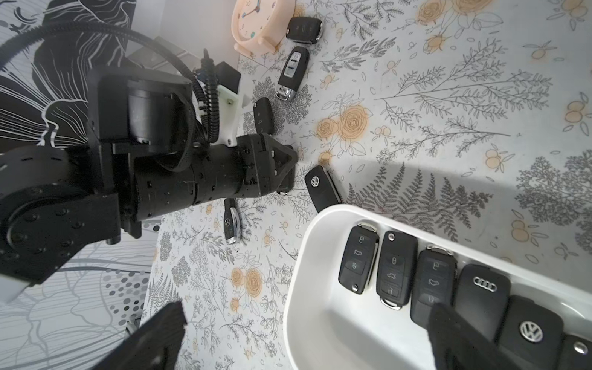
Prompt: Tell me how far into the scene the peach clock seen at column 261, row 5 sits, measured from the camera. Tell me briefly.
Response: About 426 mm from the camera.

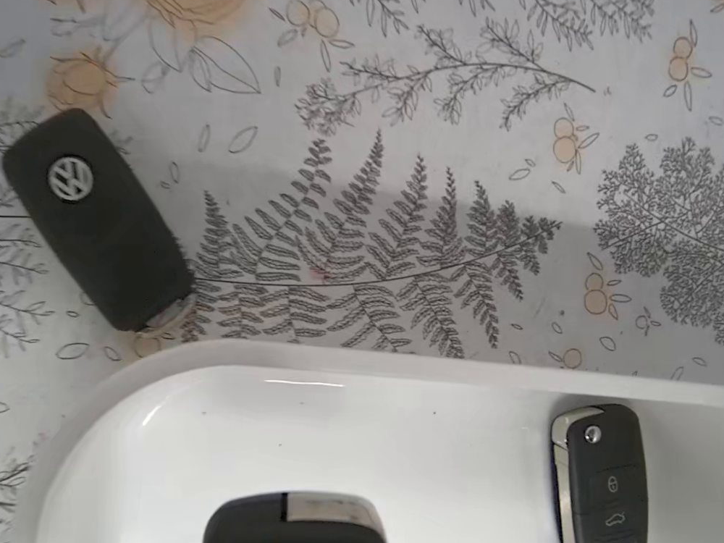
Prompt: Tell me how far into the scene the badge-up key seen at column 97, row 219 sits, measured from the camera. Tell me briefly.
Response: About 144 mm from the camera.

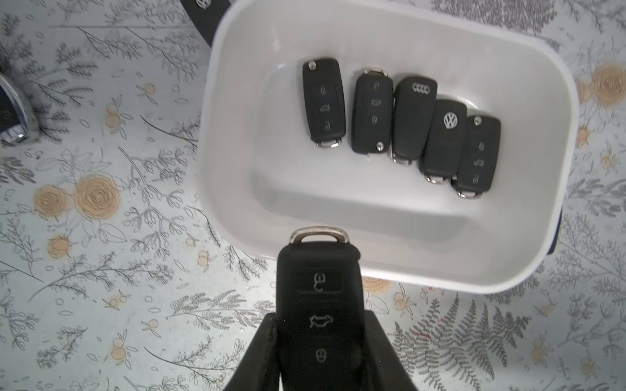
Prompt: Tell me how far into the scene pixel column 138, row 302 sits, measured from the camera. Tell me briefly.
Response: About 207 mm from the camera.

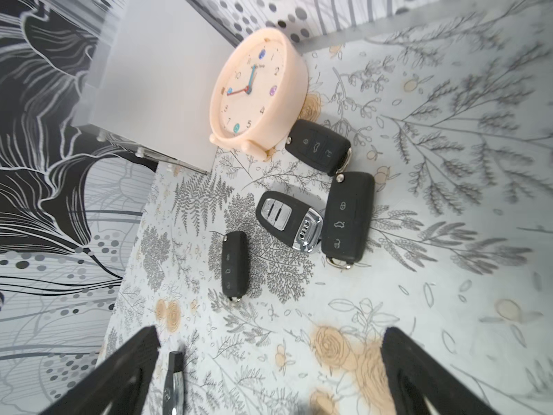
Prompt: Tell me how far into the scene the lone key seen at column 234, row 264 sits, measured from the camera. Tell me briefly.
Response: About 240 mm from the camera.

